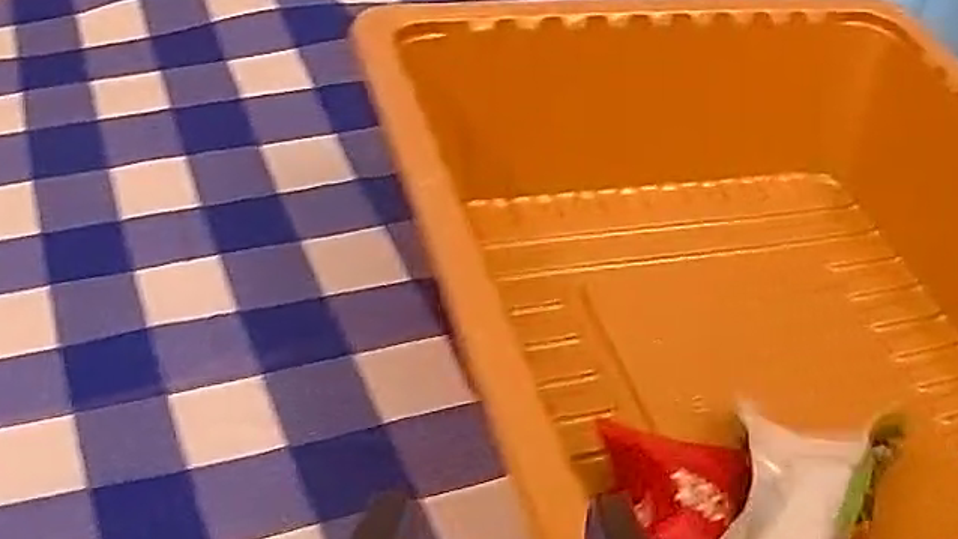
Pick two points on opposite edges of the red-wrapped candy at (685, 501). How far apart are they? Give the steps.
Actual size ≈ 3.3 cm
Opposite edges: (608, 486), (741, 513)
Apparent size = √((741 - 608)² + (513 - 486)²) = 136 px
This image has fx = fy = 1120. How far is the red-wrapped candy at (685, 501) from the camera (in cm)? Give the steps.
Depth = focal length · actual size / apparent size = 1120 · 3.3 / 136 = 27.2 cm
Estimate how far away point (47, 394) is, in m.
0.296
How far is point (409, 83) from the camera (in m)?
0.321
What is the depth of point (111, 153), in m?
0.381
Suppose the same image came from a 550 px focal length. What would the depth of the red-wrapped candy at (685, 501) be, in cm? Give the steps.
Depth = focal length · actual size / apparent size = 550 · 3.3 / 136 = 13.3 cm
